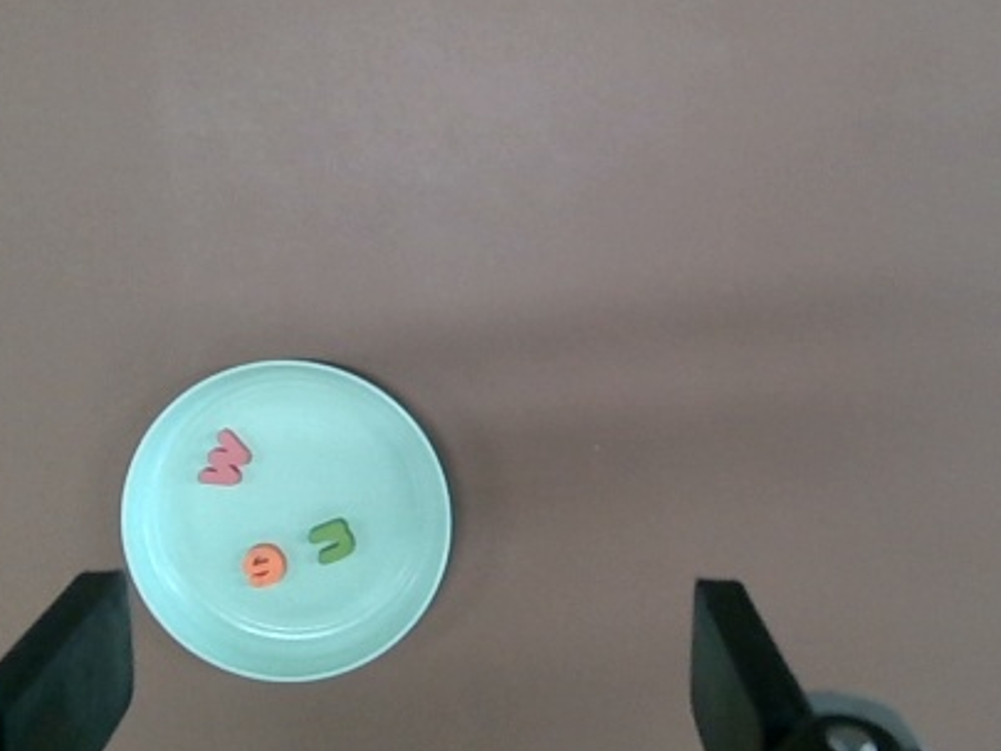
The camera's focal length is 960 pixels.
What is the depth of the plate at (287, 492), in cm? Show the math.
Physical size ≈ 19.9 cm
Edge pixels: (122, 521), (451, 521)
Apparent size = 451 − 122 = 329 px
Depth = focal length × physical size / apparent size = 960 × 19.9 / 329 = 58.1 cm
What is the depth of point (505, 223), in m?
0.585
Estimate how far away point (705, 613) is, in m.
0.138
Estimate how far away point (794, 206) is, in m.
0.583
